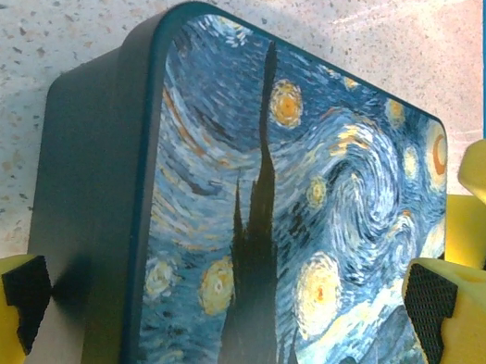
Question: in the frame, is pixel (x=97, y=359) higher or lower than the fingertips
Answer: lower

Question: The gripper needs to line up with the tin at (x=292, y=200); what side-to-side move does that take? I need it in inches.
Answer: right: 0.7in

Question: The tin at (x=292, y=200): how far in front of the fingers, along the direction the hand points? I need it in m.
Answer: 0.011m

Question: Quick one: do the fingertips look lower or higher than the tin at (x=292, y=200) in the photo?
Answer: lower

